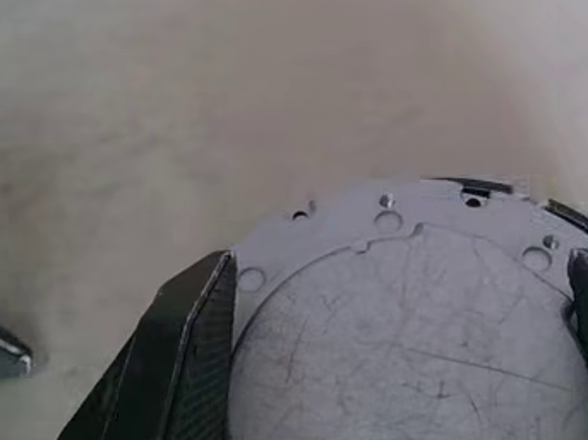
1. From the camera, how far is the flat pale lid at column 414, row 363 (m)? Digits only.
0.094
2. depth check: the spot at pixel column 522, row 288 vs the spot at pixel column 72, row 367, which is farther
spot at pixel column 72, row 367
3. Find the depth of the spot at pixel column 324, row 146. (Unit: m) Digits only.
0.160
